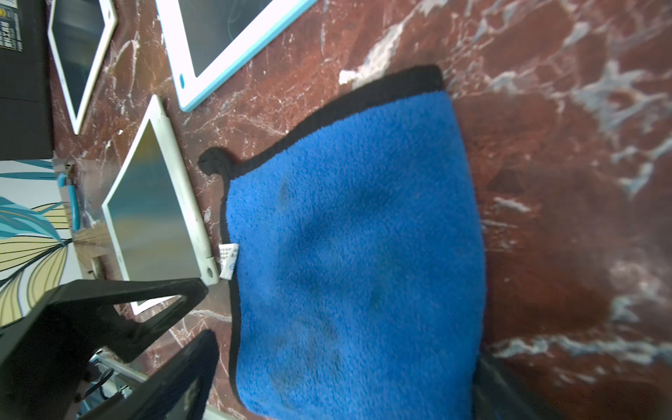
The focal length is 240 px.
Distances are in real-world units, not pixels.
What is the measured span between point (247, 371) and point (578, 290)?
6.43 inches

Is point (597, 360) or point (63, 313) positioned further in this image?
point (63, 313)

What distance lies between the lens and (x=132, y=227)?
0.285 m

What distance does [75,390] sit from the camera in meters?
0.149

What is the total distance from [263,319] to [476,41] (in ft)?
0.521

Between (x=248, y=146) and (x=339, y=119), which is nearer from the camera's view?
(x=339, y=119)

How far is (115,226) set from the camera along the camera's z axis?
32.2cm

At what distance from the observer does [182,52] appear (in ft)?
0.551

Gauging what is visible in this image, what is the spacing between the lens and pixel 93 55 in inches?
10.67

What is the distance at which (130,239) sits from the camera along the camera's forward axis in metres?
0.296

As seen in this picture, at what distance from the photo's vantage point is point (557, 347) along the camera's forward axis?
0.079 metres

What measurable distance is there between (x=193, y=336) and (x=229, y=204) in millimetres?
174

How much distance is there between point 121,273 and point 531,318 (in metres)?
0.477

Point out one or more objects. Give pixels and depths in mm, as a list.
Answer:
- cloth (356, 254): 102 mm
- table (567, 152): 71 mm

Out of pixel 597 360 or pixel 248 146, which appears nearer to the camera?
pixel 597 360

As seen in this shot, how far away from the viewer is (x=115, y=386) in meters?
0.431

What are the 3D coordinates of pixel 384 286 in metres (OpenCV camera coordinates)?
(0.022, 0.030, 0.095)

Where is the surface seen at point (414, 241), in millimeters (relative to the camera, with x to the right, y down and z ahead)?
(31, 12, 88)
